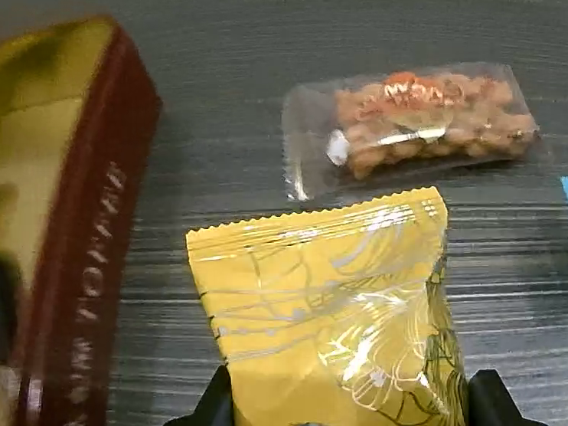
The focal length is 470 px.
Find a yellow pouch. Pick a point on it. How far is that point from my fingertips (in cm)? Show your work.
Where the fingertips would meet: pixel (353, 375), depth ≈ 13.1 cm
Yellow pouch: pixel (330, 321), depth ≈ 10.5 cm
Ahead = object depth - fingertip depth = 10.5 - 13.1 = -2.6 cm
Right of the fingertips ≈ -0.5 cm
Down from the fingertips ≈ -1.9 cm
Straight-line distance = sqrt(ahead^2 + right^2 + down^2) = sqrt((-2.6)^2 + (-0.5)^2 + (-1.9)^2) = 3.3 cm
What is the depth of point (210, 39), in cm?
21.5
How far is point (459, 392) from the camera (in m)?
0.108
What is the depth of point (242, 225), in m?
0.115
